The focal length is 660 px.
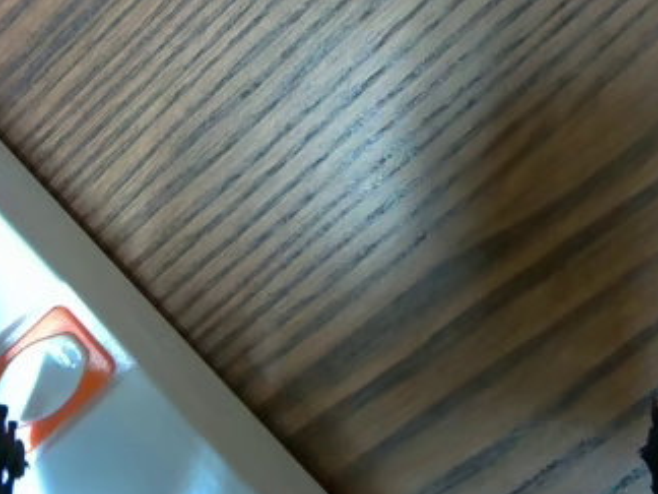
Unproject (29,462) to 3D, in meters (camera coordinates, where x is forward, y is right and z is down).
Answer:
(0.115, -0.050, 0.036)

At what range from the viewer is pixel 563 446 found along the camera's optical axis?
121 millimetres

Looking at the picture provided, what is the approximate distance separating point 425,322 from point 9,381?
0.07m

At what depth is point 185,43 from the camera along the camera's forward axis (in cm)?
12.4

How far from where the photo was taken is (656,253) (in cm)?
11.2

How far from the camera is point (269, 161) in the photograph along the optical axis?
4.90 inches

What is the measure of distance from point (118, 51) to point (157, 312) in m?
0.05

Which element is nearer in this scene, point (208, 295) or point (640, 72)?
point (640, 72)

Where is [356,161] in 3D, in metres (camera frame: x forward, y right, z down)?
(0.121, 0.005, -0.016)

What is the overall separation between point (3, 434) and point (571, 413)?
92mm

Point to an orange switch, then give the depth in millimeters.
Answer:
(37, 377), 115 millimeters

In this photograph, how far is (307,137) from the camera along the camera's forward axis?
122 mm

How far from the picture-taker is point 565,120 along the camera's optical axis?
112 millimetres

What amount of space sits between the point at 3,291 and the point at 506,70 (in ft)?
0.31

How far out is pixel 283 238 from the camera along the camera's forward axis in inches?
4.96

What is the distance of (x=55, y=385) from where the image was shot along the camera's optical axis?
115 mm
